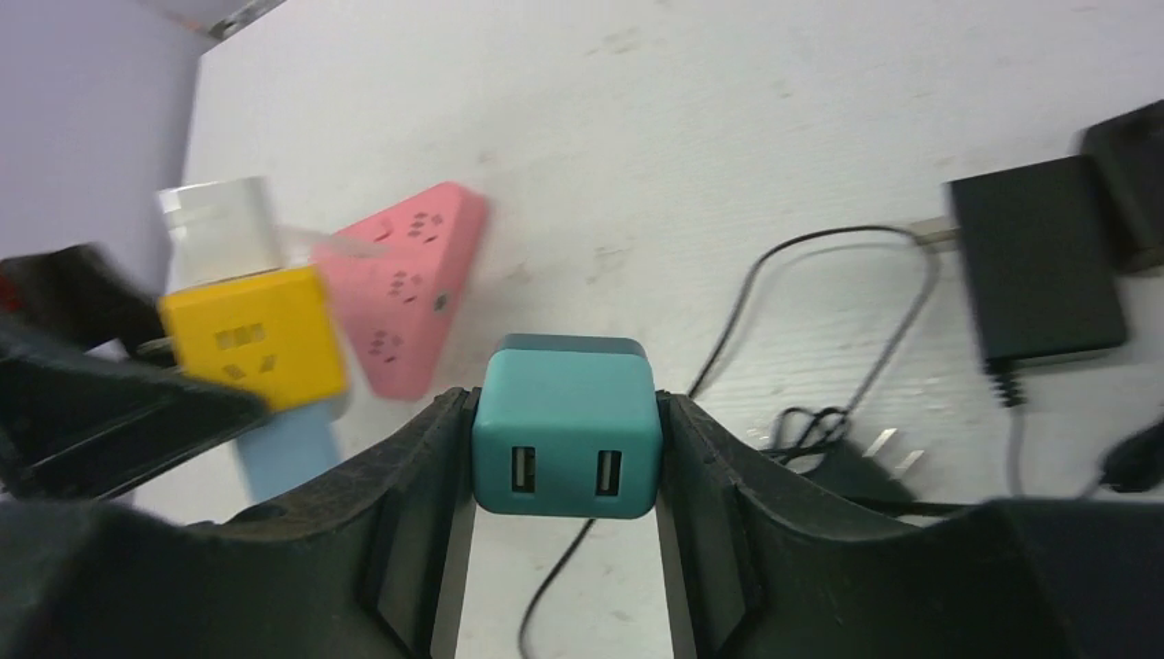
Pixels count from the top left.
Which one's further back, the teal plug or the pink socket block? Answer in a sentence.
The pink socket block is the more distant one.
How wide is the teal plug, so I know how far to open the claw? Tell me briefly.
About 3.8cm, judging by the image.
